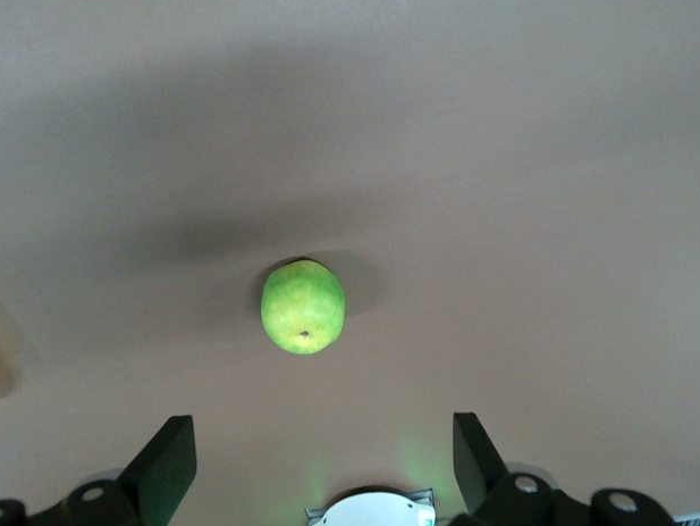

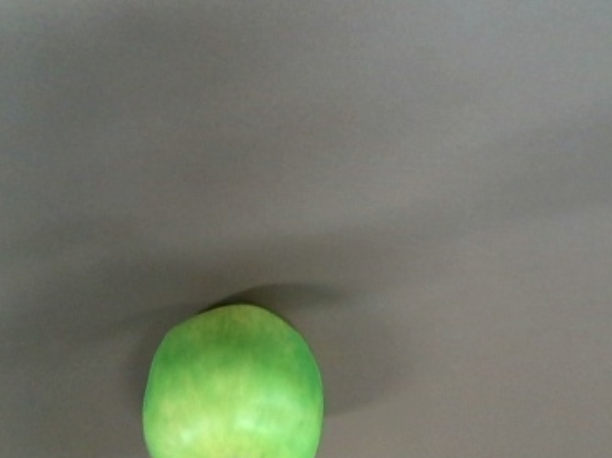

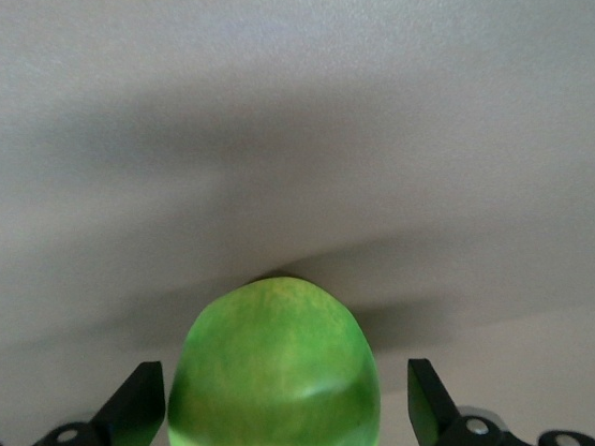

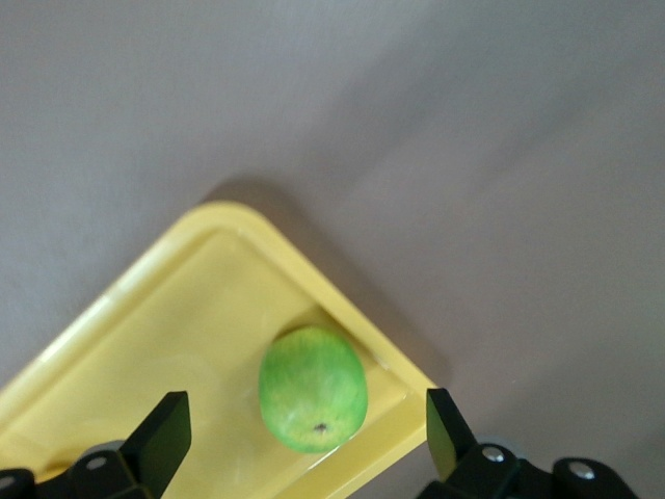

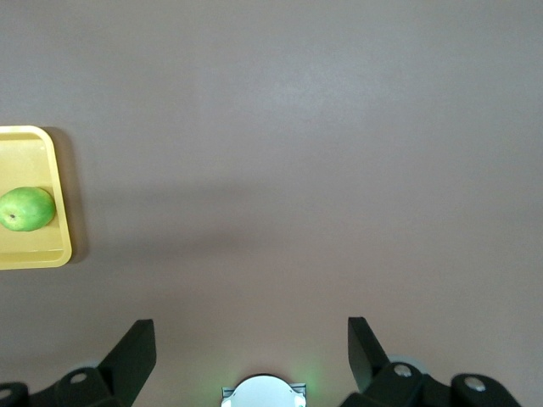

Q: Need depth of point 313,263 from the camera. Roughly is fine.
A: 671 mm
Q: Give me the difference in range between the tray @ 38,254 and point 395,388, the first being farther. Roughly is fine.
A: 539 mm
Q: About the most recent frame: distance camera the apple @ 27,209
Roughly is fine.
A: 559 mm
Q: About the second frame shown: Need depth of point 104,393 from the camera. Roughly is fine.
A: 321 mm
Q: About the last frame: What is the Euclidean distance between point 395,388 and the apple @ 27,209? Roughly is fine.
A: 654 mm
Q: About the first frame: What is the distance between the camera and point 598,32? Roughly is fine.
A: 338 mm
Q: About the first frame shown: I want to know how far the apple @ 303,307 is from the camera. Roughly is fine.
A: 377 mm
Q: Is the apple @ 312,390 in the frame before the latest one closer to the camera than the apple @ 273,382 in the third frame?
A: no
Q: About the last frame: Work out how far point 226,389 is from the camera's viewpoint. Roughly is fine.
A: 732 mm
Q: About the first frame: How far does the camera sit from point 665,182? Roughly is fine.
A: 407 mm
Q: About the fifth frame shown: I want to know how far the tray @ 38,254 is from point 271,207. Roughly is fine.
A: 463 mm
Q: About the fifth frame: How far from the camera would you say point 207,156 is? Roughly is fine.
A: 617 mm
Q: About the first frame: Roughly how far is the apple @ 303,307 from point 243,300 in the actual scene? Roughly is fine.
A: 96 mm
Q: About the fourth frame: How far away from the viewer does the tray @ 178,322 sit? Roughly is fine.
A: 292 mm
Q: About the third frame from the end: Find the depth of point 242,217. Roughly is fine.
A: 171 mm
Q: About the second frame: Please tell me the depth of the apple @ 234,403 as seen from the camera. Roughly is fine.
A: 251 mm
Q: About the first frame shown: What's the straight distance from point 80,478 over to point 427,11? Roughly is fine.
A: 669 mm
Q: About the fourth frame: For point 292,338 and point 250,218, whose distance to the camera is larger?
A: point 292,338
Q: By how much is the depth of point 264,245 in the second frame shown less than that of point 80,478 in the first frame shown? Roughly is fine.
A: 283 mm
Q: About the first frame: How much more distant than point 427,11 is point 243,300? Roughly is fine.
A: 122 mm
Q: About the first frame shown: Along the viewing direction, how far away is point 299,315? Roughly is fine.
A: 378 mm
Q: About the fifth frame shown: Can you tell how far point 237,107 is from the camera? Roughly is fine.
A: 599 mm
